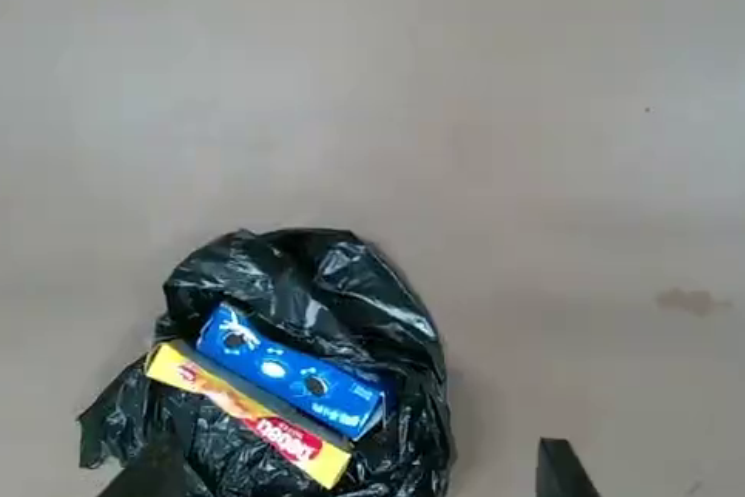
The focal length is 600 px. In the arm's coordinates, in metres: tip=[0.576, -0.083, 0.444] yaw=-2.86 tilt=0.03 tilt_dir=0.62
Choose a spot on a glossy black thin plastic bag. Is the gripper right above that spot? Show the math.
Glossy black thin plastic bag: at (320, 292)
Spot straight below the gripper: (407, 244)
Offset right in the picture ≈ -0.075 m
Offset up in the picture ≈ -0.033 m
Picture right, in the arm's axes = (cos(yaw), sin(yaw)) = (cos(-2.86), sin(-2.86)) = (-0.961, -0.278)
Picture up, in the arm's axes = (-sin(yaw), cos(yaw)) = (0.278, -0.961)
Move = offset right × picture right + offset up × picture up = -0.075 × (-0.961, -0.278) + (-0.033) × (0.278, -0.961) = (0.063, 0.053) m
New position = tip + move = (0.576, -0.083) + (0.063, 0.053) = (0.639, -0.030) m
Distance to move = √(0.063² + 0.053²) = 0.082 m
Lined up (within 0.02 m)? 0.082 ≥ 0.02, so no
